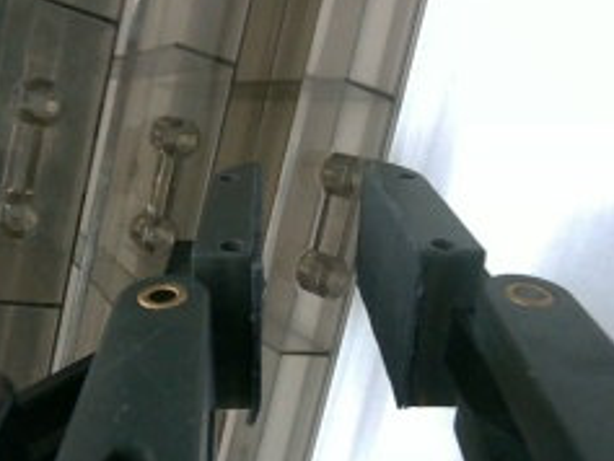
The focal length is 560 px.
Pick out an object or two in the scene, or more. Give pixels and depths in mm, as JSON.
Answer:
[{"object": "drawer handle", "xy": [325, 226], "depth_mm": 158}]

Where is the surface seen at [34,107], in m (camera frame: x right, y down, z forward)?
(-0.062, -0.028, 0.123)

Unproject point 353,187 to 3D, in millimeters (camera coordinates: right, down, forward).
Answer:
(13, -12, 156)

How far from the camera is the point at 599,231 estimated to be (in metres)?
0.111

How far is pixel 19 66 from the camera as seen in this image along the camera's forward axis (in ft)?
0.399

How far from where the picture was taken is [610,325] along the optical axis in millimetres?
107

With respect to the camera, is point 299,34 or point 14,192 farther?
point 299,34

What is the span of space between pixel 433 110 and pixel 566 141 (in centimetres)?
3.8

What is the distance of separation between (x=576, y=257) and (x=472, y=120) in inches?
1.66

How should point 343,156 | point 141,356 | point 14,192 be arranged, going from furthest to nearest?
point 343,156 → point 14,192 → point 141,356

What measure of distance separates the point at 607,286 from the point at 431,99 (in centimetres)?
6.5

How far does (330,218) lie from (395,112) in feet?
0.116

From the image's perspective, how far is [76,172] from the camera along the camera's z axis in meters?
0.133

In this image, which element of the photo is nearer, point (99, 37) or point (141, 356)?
point (141, 356)

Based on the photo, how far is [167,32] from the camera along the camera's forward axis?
0.460 ft

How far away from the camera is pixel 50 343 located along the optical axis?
13.9 cm

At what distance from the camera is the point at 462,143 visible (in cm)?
14.0

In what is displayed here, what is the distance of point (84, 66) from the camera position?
0.130 m
